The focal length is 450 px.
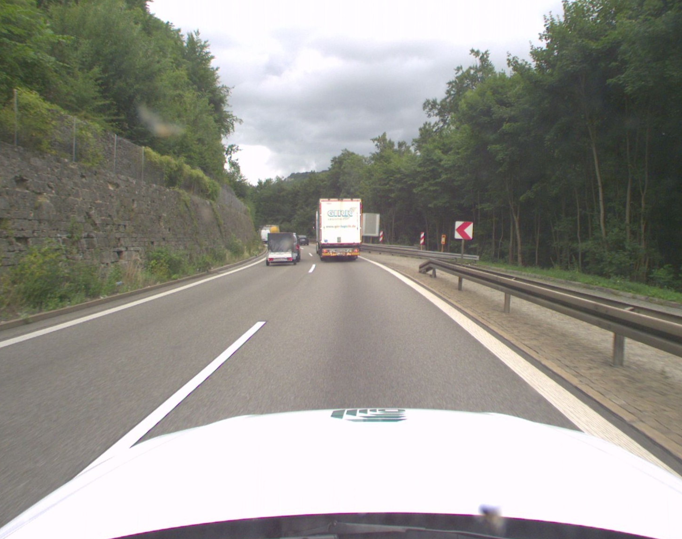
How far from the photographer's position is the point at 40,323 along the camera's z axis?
915 cm

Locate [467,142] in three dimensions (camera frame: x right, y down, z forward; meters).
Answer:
(9.13, -9.04, 31.55)

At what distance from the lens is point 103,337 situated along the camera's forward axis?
751cm

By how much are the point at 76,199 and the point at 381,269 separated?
12.1 metres

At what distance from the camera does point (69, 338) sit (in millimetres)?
7581

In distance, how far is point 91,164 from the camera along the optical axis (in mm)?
15520

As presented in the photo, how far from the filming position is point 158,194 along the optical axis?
19.6 metres

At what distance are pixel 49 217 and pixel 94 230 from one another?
2.06 metres

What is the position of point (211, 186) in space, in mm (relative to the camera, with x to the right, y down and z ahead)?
(-8334, -5429, 29773)

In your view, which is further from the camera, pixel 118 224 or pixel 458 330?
pixel 118 224

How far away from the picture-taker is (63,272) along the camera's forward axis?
1052 cm

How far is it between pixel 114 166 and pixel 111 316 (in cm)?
948

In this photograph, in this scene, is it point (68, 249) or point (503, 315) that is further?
point (68, 249)

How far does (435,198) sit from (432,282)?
32109mm

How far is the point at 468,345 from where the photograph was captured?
6.36 meters

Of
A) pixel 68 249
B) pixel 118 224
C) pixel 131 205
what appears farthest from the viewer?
pixel 131 205

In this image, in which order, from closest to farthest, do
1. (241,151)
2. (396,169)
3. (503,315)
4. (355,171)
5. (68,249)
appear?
1. (503,315)
2. (68,249)
3. (396,169)
4. (355,171)
5. (241,151)

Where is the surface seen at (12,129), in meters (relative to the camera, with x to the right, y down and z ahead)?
(-8.15, -3.48, 11.53)

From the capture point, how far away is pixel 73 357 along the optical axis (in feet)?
21.2

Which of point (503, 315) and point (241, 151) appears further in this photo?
point (241, 151)

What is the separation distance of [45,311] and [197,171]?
18793 mm

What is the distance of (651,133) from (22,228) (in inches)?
1013

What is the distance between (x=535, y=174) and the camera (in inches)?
1174
